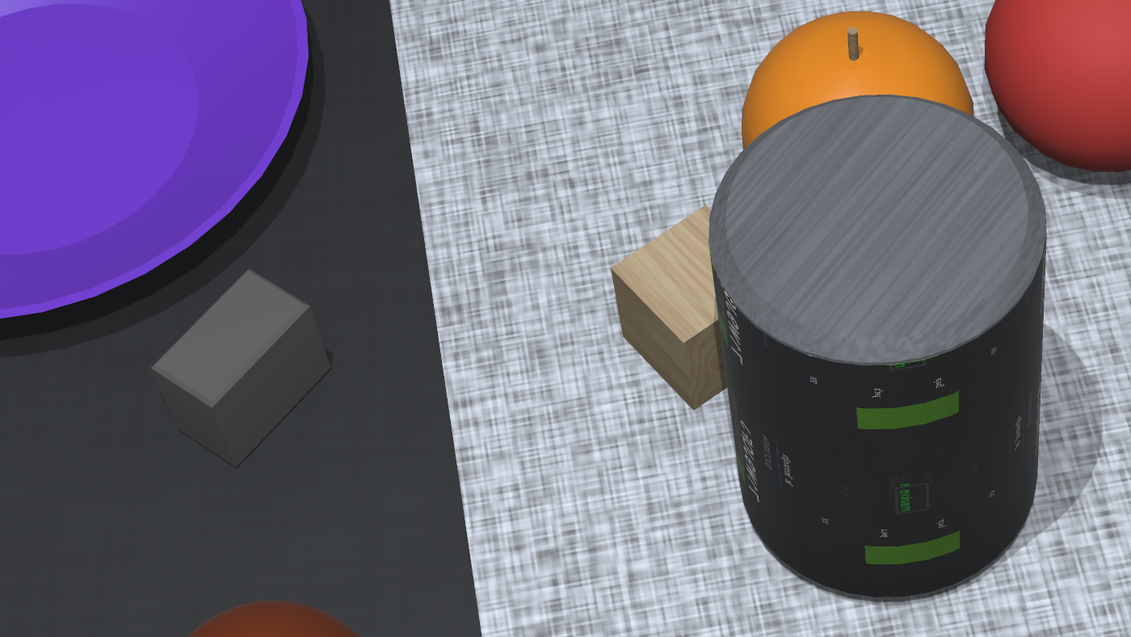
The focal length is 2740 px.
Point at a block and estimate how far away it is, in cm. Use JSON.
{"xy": [241, 367], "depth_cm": 69.5}
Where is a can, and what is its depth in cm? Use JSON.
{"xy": [882, 340], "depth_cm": 58.1}
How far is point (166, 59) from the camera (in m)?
0.795
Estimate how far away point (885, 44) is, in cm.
69.9
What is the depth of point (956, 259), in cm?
59.0
